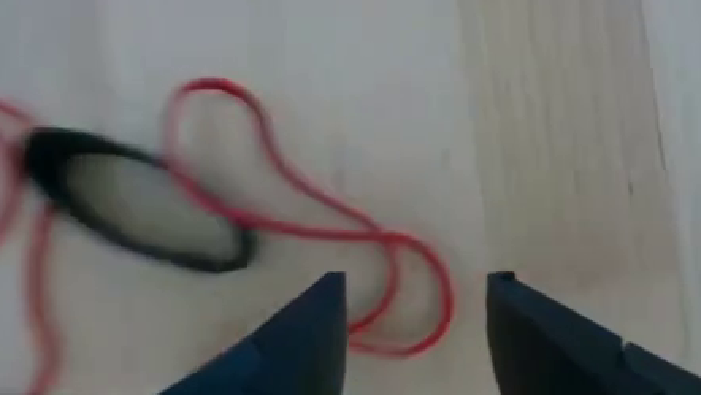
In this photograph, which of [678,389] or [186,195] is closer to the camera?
[678,389]

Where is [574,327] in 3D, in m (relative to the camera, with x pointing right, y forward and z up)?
(0.034, 0.078, -0.020)

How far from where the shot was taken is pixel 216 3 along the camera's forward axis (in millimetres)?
136

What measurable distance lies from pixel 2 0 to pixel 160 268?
0.276ft

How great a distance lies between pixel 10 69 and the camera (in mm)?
137

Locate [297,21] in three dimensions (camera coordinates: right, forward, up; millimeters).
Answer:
(-14, 134, 46)

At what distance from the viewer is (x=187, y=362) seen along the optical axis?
130mm

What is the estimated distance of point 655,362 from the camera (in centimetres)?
6.6

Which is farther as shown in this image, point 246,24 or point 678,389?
point 246,24

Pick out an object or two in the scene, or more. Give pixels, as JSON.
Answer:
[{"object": "red rubber band", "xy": [316, 218]}, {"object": "black band", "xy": [135, 202]}]

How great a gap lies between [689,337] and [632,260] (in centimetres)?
2.3

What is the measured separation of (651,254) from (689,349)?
0.03 metres

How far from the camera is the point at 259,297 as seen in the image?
0.13m

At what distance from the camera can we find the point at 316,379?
0.07m

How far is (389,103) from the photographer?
0.434ft

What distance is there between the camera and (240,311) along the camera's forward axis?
0.13 meters

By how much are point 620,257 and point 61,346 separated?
145 millimetres
